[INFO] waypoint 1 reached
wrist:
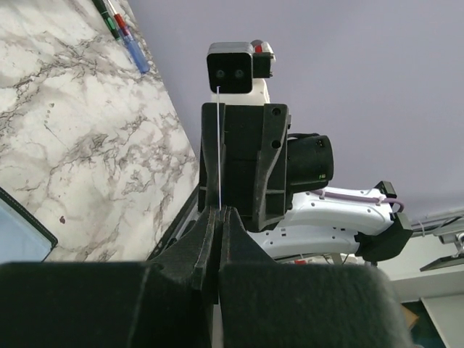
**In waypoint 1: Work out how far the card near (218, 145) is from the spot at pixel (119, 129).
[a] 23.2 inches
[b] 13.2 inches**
b

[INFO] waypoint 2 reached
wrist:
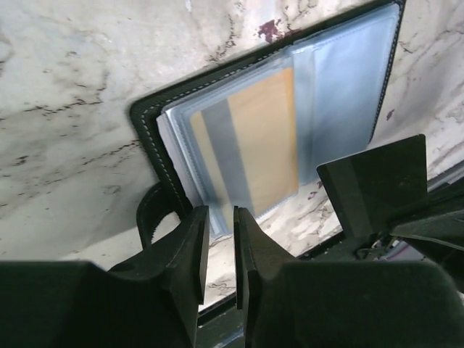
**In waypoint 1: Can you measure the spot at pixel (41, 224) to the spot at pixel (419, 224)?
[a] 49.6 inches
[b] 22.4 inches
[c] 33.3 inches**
c

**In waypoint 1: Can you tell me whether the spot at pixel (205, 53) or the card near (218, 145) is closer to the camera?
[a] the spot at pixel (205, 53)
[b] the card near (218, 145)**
b

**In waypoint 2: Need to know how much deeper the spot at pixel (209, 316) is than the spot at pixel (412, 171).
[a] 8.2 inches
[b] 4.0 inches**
b

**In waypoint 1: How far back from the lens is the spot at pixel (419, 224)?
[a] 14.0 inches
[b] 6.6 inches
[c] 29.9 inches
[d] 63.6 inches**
c

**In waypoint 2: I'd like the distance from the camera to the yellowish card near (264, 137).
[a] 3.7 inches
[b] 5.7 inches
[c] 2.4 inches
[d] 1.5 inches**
b

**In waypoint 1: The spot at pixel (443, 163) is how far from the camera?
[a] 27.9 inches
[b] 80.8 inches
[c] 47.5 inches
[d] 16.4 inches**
a

